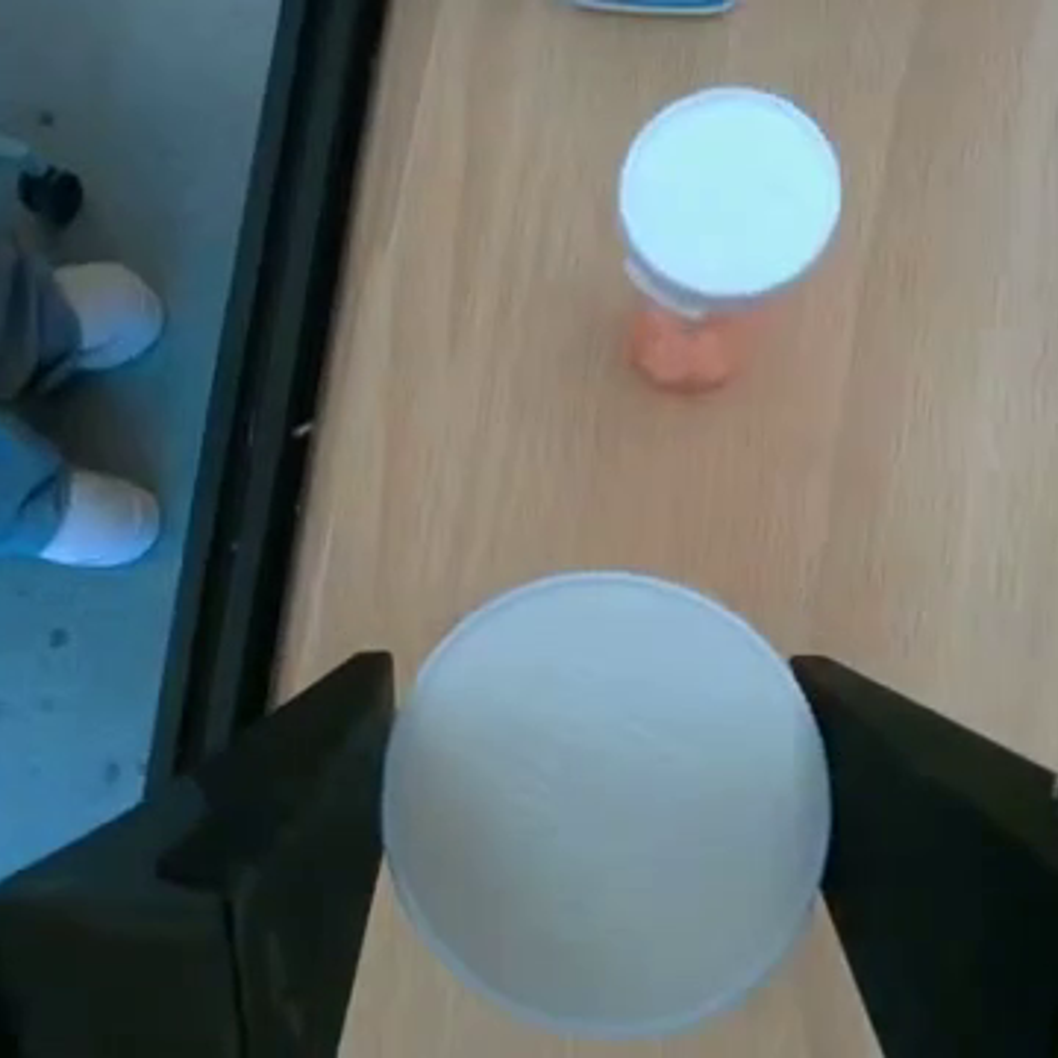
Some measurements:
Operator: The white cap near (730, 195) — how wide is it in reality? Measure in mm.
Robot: 26 millimeters.
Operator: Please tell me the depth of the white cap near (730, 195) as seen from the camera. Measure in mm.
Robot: 112 millimeters.
